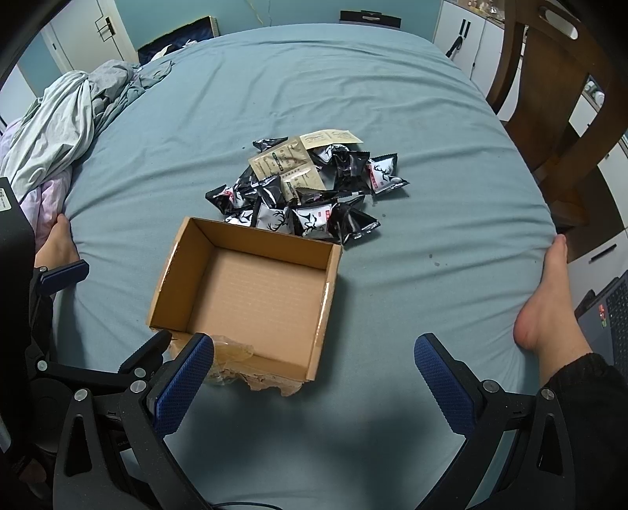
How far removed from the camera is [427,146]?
1.170 ft

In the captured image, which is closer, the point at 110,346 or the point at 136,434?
the point at 136,434

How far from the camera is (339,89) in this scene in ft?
1.356

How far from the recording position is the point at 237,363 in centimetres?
19.3

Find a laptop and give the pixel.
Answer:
[608,322]

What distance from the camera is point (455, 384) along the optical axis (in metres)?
0.070

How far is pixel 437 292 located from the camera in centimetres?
28.0

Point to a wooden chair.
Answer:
(557, 86)

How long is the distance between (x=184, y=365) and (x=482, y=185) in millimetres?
461

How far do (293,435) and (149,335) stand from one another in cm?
22.5

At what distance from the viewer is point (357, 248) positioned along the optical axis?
30.2 centimetres

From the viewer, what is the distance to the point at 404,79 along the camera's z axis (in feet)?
1.422

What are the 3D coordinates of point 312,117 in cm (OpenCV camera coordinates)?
(0.0, -26.8, 38.2)

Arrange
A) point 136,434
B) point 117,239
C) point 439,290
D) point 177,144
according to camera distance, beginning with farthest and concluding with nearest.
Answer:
point 177,144 → point 117,239 → point 439,290 → point 136,434

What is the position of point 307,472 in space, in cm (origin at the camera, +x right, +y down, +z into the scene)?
(-0.7, 24.7, 21.4)

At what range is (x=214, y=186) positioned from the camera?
1.110 ft

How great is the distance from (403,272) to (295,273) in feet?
0.438

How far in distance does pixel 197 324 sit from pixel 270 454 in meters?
0.185

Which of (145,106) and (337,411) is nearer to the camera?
(337,411)
